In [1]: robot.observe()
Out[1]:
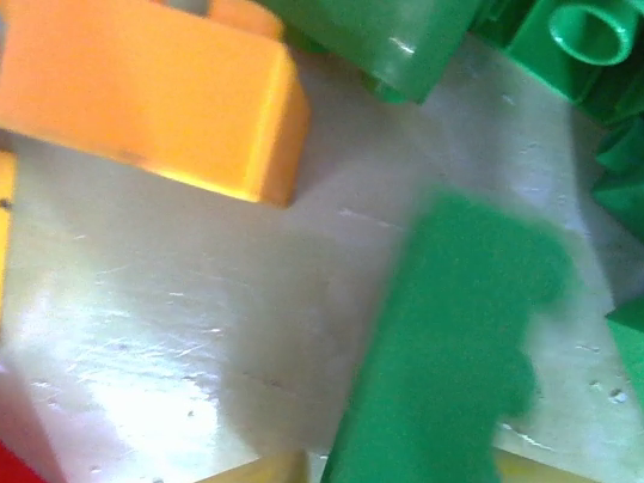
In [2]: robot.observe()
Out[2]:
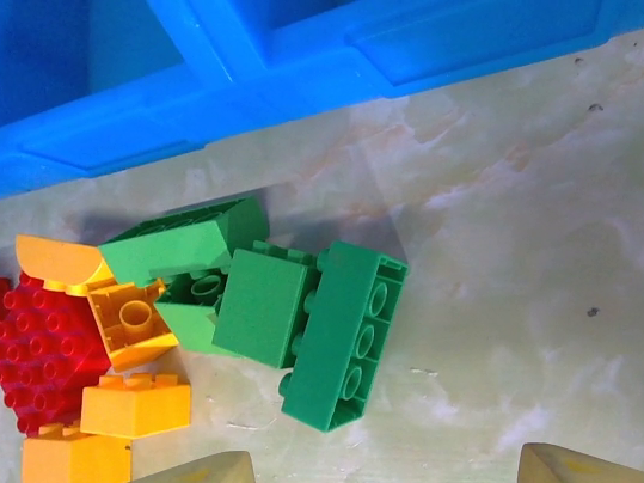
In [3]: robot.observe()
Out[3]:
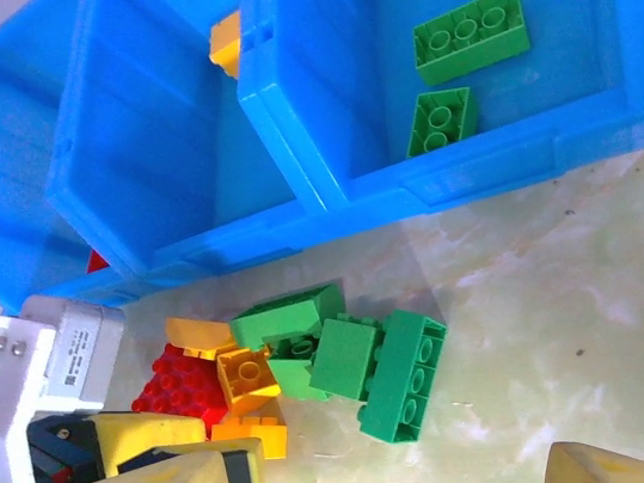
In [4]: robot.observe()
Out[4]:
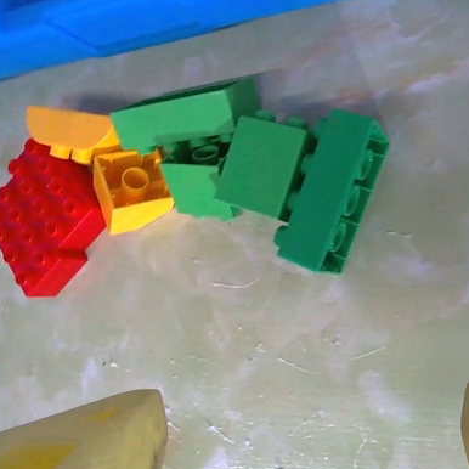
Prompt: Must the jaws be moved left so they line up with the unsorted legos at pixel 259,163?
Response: Yes.

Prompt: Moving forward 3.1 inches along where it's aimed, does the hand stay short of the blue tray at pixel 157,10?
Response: Yes.

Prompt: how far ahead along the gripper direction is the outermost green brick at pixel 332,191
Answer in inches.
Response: ~4.1 inches.

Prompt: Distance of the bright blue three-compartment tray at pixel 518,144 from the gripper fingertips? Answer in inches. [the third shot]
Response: ~6.3 inches.

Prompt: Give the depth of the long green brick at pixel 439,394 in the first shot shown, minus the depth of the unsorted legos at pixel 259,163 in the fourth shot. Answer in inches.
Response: -4.9 inches.

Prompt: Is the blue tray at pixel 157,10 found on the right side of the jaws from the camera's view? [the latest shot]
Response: No.

